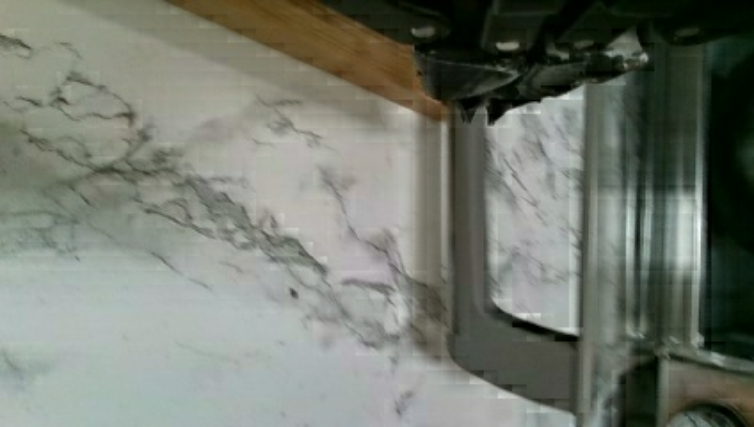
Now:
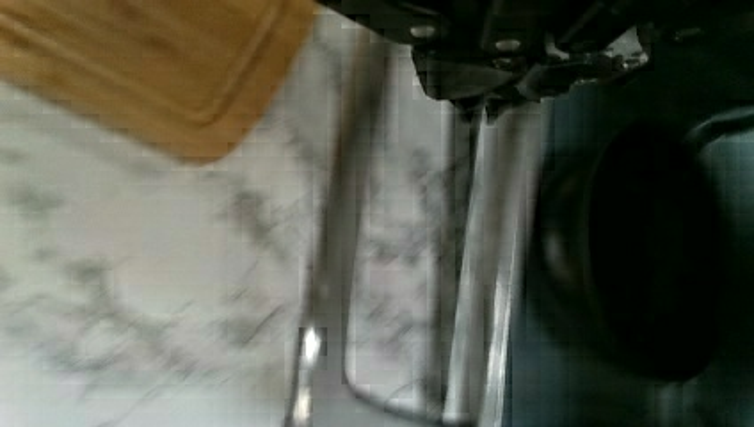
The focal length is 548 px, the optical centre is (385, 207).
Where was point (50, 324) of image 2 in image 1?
[362, 297]
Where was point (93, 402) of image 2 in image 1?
[398, 361]
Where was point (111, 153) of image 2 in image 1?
[386, 122]
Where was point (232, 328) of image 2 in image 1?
hidden
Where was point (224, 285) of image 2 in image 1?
hidden
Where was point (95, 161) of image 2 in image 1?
[376, 132]
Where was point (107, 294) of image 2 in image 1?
[398, 261]
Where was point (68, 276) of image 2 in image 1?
[369, 250]
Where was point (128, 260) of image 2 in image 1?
[409, 226]
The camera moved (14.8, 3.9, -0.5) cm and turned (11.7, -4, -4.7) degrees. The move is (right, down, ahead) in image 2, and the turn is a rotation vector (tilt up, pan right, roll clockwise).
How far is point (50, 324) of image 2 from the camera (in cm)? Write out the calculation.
Same point in image 1: (362, 297)
Lens distortion: small
With the camera's turn undone = (362, 297) rotated by (-11.7, 4, 4.7) degrees = (388, 417)
Shift in x = 388 - 50 = 338 px
Pixels from centre = 388 - 385 = 3 px
Depth = (focal length * move right - pixels from centre * move ahead) / shift = (548 * 14.8 - 3 * (-0.5)) / 338 = (8110.4 - (-1.5)) / 338 = 8111.9 / 338 = 24.0 cm
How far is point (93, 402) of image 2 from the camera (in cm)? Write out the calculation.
Same point in image 1: (398, 361)
Lens distortion: small
With the camera's turn undone = (398, 361) rotated by (-11.7, 4, 4.7) degrees = (421, 494)
Shift in x = 421 - 93 = 328 px
Pixels from centre = 421 - 385 = 36 px
Depth = (focal length * move right - pixels from centre * move ahead) / shift = (548 * 14.8 - 36 * (-0.5)) / 328 = (8110.4 - (-18)) / 328 = 8128.4 / 328 = 24.8 cm
